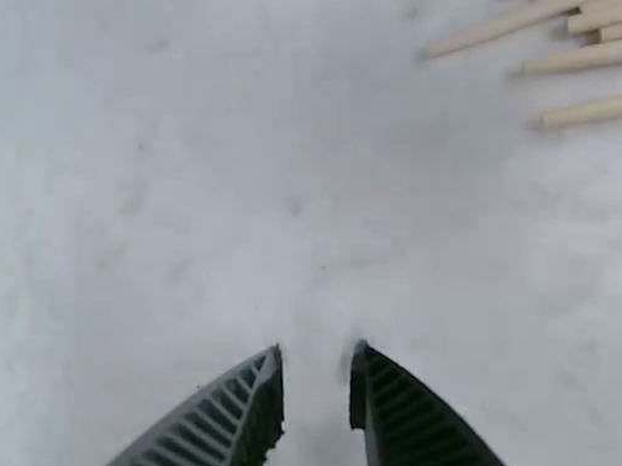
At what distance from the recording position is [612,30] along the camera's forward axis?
14.2 centimetres

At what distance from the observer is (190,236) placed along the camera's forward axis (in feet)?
0.551

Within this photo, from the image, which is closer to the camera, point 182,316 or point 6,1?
point 182,316

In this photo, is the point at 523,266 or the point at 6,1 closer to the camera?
the point at 523,266

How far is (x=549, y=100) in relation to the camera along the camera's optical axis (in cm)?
14.4

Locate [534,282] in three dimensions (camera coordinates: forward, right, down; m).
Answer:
(0.134, 0.054, 0.012)

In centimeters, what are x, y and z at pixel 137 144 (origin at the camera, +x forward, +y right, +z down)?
(18.3, -5.6, -2.9)

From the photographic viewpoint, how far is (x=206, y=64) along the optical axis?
182 millimetres

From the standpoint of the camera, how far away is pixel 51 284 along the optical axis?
0.180 metres

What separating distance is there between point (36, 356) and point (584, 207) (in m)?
0.163

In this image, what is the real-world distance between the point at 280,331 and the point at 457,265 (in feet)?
0.164

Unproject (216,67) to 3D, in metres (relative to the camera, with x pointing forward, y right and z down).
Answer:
(0.181, -0.030, -0.053)

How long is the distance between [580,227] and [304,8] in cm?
10.4

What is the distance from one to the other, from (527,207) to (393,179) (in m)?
0.035

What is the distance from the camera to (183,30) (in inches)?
7.43

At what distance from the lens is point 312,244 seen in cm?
15.5

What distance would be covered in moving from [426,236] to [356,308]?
26mm

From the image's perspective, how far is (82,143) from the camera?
0.190 meters

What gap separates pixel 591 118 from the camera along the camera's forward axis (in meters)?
0.138

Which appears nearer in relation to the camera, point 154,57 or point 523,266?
point 523,266

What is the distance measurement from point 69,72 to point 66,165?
36 mm
